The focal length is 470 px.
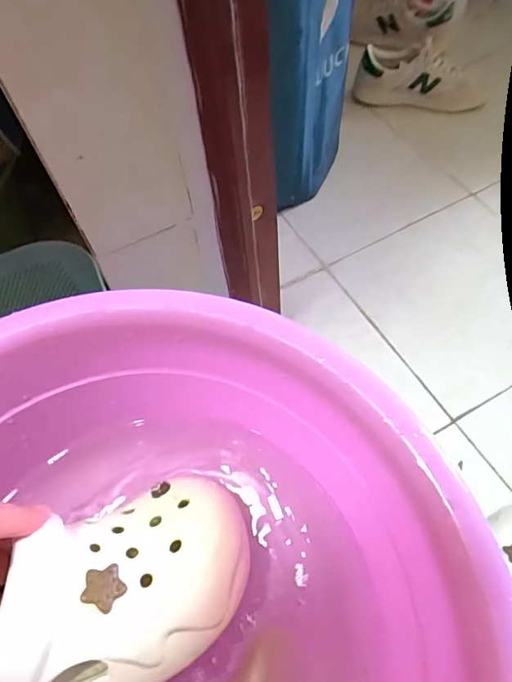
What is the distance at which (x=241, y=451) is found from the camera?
0.41 m

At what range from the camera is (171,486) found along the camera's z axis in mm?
346

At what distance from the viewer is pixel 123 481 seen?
1.371 feet

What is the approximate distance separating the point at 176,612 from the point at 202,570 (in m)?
0.03

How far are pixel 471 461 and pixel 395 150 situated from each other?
2.263 ft

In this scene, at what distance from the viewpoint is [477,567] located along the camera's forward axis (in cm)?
23.5

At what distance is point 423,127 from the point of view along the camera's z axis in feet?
3.20

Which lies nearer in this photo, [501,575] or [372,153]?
[501,575]

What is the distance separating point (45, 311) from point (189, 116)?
0.800 ft

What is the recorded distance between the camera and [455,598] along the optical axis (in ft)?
0.79

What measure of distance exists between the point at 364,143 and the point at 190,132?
64.6 cm

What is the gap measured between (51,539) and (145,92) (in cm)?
38.8

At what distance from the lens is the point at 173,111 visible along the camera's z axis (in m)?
0.45

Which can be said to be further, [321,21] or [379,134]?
[379,134]

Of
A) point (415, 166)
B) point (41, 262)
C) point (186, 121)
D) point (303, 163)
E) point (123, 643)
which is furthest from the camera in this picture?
point (415, 166)

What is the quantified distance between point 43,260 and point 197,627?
458mm

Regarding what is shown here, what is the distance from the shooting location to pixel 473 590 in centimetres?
23.3

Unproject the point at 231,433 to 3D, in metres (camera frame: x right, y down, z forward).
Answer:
(-0.021, 0.078, 0.400)

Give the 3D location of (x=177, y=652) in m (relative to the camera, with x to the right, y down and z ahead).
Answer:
(-0.047, 0.186, 0.283)

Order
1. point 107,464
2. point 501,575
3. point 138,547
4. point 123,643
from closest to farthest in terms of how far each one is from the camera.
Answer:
1. point 501,575
2. point 123,643
3. point 138,547
4. point 107,464

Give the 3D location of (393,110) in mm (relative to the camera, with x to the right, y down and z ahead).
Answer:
(285, -476, 980)

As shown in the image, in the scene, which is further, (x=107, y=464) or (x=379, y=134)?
(x=379, y=134)

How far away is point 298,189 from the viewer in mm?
788
